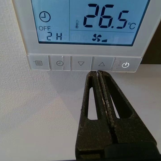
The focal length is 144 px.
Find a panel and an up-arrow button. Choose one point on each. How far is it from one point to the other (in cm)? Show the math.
Panel: at (88, 51), depth ≈ 10.2 cm
Up-arrow button: at (101, 64), depth ≈ 11.1 cm
Offset in the image plane ≈ 1.3 cm
Depth offset = 11.1 - 10.2 = 0.9 cm
Total distance = √(offset in the image plane² + depth offset²) = √(1.3² + 0.9²) = 1.6 cm
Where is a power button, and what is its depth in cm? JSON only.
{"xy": [126, 65], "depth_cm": 11.2}
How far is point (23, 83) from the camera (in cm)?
14.9
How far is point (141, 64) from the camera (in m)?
0.136
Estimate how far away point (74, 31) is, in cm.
9.1
